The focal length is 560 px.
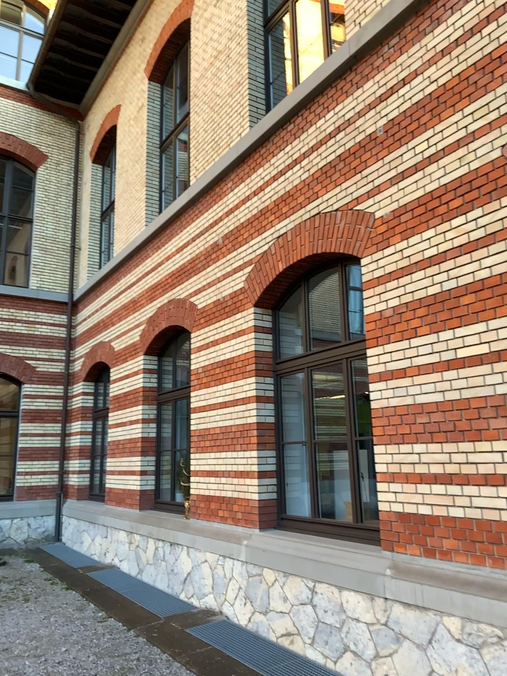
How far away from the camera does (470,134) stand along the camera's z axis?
3.94m

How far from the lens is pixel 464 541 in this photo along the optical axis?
3.67 metres

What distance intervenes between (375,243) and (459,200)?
828mm

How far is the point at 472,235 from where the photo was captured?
3.85 m

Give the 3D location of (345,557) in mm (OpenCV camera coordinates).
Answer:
(747, 1809, 4484)

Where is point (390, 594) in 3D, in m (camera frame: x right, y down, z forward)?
(0.99, 1.88, 4.00)

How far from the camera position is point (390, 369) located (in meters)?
4.35

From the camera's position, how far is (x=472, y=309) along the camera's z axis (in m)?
3.79

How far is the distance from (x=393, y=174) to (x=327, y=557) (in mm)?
3170

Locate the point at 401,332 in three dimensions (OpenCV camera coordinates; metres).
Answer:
(1.14, 0.02, 4.31)

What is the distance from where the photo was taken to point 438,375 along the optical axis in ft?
13.0

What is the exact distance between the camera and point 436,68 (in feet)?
14.1

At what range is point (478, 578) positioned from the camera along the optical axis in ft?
11.5

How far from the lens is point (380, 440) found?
4359mm

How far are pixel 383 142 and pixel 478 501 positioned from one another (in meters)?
2.89
